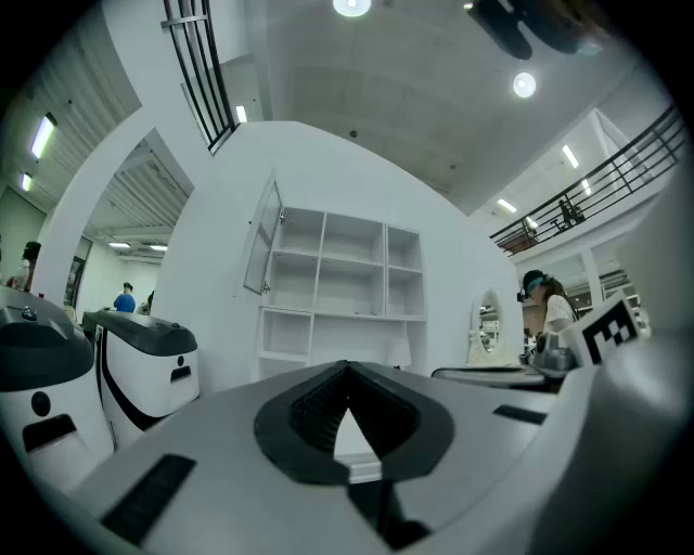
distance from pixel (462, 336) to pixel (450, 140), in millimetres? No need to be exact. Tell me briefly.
4733 millimetres

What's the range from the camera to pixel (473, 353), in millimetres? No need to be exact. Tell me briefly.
Roughly 1182 millimetres.

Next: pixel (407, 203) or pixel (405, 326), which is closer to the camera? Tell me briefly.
Pixel (405, 326) sits closer.

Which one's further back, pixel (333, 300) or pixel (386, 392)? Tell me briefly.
Pixel (333, 300), by depth.

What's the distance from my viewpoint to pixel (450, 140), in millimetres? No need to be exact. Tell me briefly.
About 3022 millimetres from the camera.

